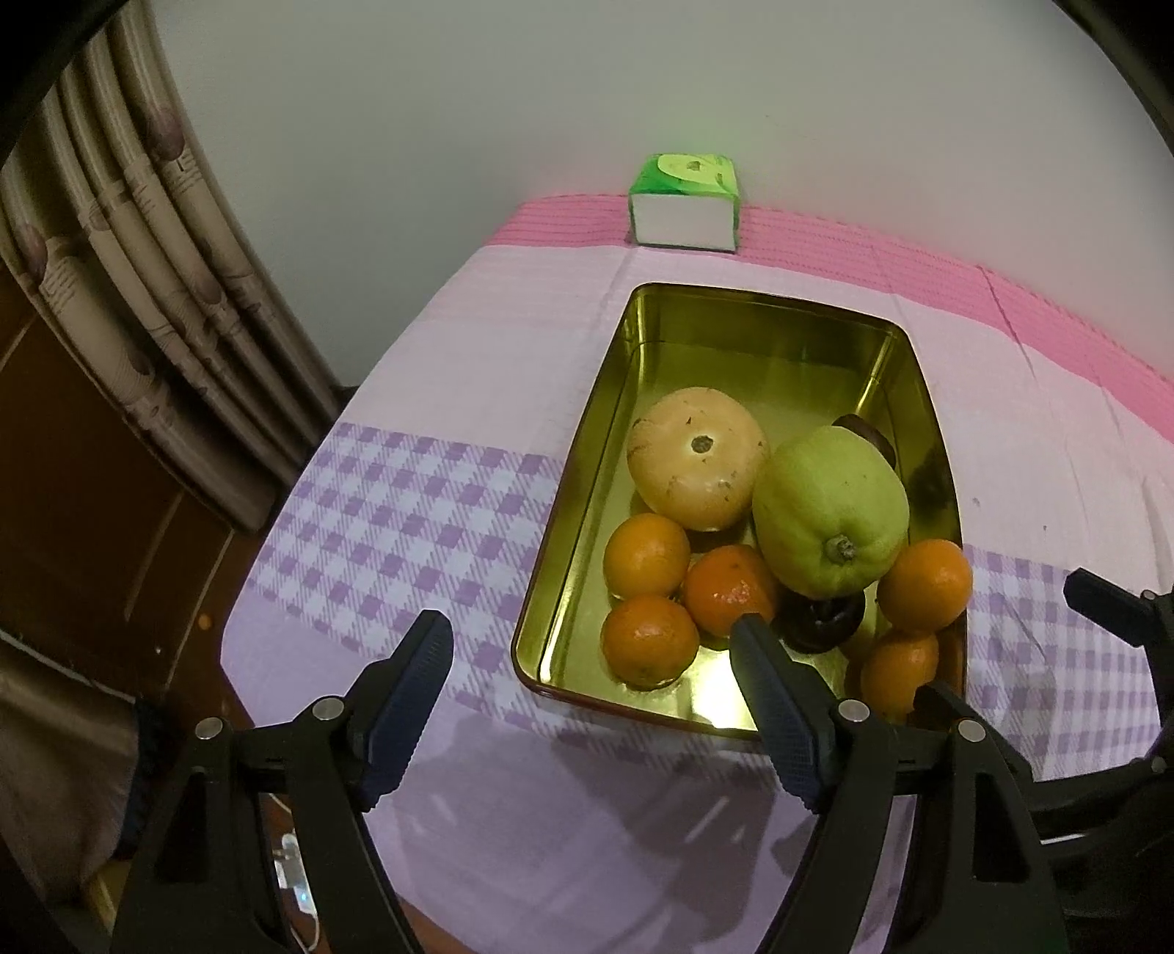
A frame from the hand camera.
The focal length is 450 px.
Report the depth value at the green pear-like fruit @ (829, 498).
~12.9 centimeters

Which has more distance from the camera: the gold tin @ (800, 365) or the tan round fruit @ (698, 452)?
the gold tin

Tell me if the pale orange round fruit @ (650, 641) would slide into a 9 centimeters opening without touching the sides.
yep

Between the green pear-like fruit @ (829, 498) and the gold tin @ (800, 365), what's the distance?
~17.4 centimeters

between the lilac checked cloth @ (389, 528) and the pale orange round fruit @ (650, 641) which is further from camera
the lilac checked cloth

